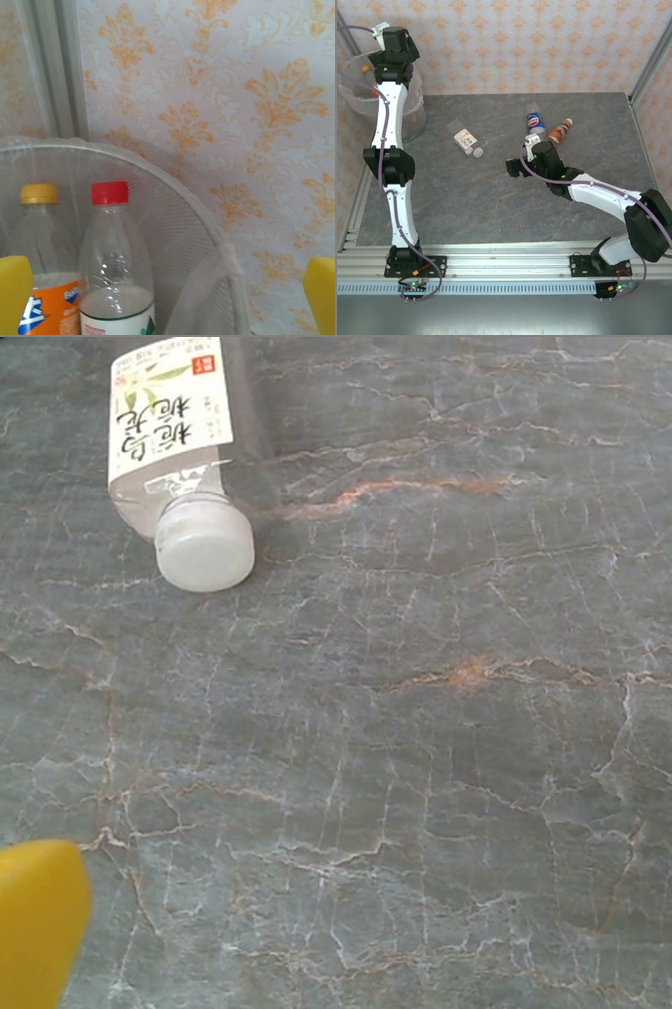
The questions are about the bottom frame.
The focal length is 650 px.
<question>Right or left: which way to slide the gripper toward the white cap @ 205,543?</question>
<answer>left</answer>
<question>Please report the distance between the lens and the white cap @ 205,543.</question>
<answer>26.2 centimetres</answer>
